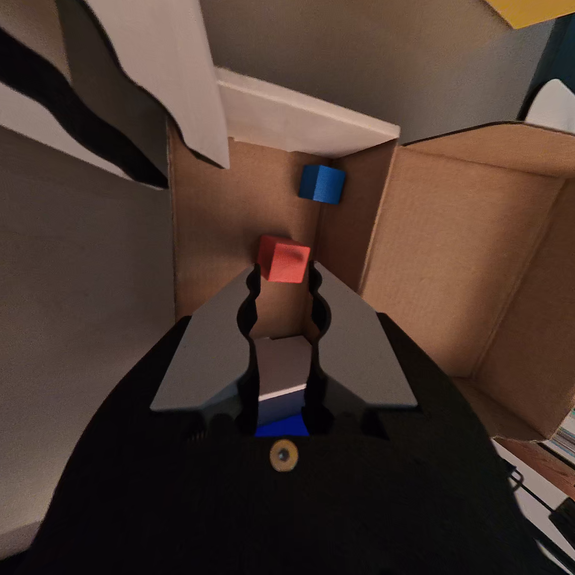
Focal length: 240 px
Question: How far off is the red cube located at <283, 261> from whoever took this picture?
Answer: 0.148 m.

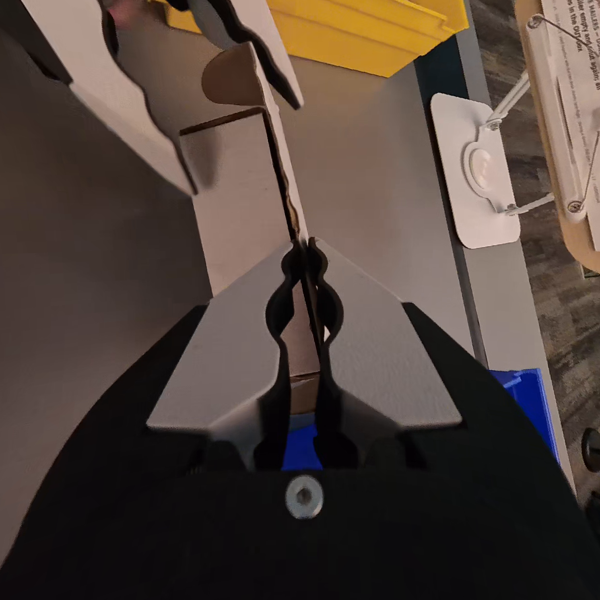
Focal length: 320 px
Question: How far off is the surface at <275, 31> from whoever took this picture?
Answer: 0.152 m.

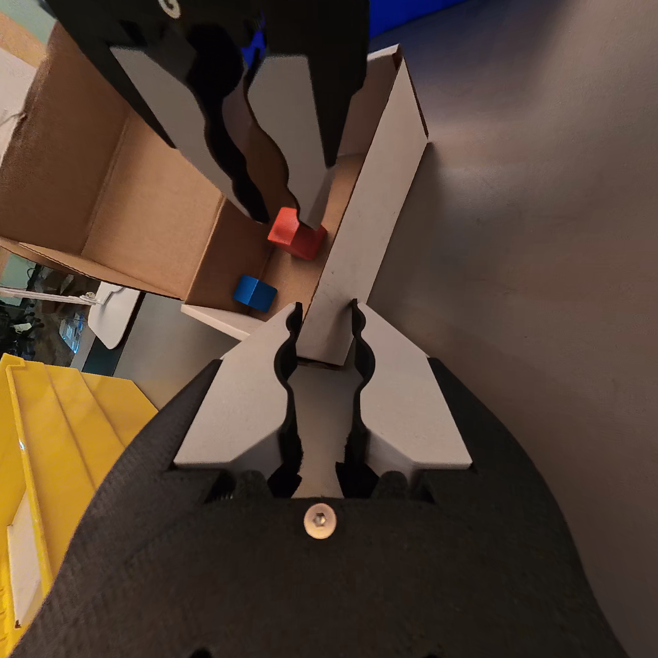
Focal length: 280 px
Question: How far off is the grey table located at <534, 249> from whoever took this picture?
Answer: 0.126 m.

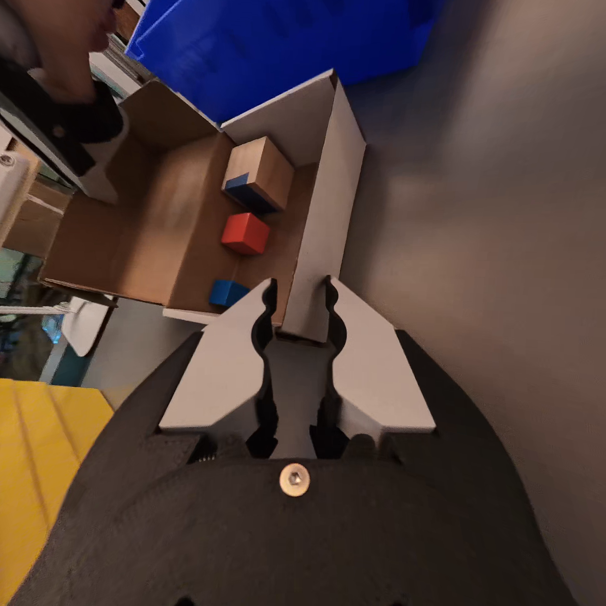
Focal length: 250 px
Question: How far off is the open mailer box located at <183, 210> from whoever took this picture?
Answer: 0.203 m.

